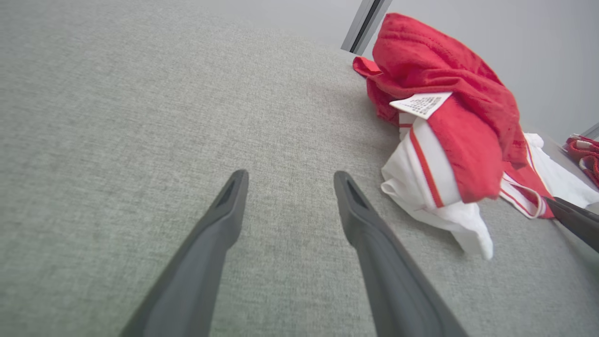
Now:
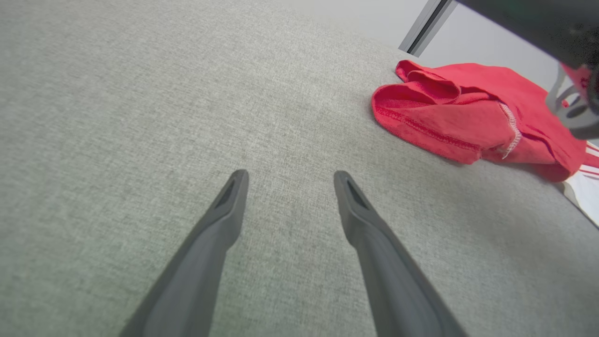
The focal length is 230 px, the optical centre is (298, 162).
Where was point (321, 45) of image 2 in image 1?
[237, 53]
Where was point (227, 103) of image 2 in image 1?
[83, 153]
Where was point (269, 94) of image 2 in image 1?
[151, 131]
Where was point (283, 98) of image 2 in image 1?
[171, 133]
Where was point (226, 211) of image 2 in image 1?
on the gripper
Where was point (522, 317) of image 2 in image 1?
out of view
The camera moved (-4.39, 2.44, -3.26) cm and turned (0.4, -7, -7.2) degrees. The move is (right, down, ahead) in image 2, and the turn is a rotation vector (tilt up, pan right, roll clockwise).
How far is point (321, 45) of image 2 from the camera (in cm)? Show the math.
Same point in image 1: (237, 53)
Lens distortion: small
Corrected for the turn = (237, 53) rotated by (-0.4, 7, 7.2) degrees = (280, 52)
Parallax in x = 280 - 321 = -41 px
Pixels from centre = 280 - 298 = -18 px
Depth = (focal length * move right - pixels from centre * move ahead) / parallax = (230 * (-4.39) - (-18) * (-3.26)) / (-41) = (-1009.7 - 58.68) / (-41) = -1068.38 / (-41) = 26.1 cm
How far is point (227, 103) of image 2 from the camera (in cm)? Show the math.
Same point in image 1: (83, 153)
Lens distortion: too large to triangulate
Depth by eye: about 15.7 cm
